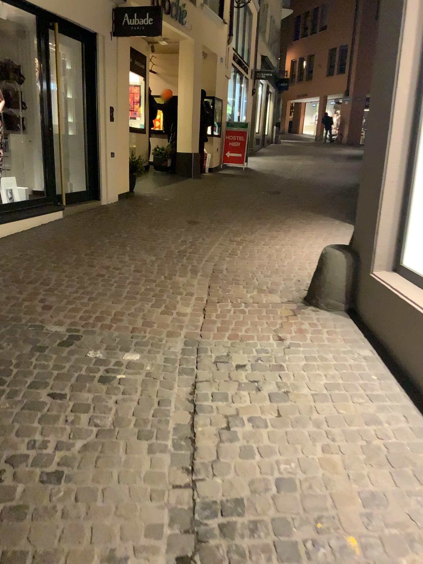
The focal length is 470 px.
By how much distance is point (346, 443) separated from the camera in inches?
82.5

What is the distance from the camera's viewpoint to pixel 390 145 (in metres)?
2.99

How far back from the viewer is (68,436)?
205 centimetres

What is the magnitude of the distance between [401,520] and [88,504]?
1138 millimetres

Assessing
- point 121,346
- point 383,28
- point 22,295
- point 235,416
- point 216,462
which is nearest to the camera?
point 216,462

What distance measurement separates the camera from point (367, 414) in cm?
230

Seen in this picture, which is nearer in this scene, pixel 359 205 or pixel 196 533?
pixel 196 533

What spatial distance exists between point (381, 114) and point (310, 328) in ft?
4.93

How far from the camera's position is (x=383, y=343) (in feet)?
9.64

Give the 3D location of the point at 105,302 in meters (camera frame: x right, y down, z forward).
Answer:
(-0.79, 0.20, 3.54)

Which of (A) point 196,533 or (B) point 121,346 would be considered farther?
(B) point 121,346

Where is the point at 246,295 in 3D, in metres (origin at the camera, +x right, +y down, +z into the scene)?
(0.29, 0.16, 3.80)

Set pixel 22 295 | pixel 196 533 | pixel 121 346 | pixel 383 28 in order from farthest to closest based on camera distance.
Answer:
pixel 22 295 > pixel 383 28 > pixel 121 346 > pixel 196 533

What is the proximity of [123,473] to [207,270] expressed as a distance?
2638 mm

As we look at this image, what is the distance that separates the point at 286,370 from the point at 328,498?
967mm

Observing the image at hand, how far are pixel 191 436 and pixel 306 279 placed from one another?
2.39 m

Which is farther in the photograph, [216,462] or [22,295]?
[22,295]

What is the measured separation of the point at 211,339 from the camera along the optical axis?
3059 millimetres

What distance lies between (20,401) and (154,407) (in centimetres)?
65

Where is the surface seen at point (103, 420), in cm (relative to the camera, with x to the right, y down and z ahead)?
(-50, 67, 217)

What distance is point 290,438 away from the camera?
2121 mm

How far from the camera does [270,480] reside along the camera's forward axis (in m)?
1.87

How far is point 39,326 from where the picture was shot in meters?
3.06
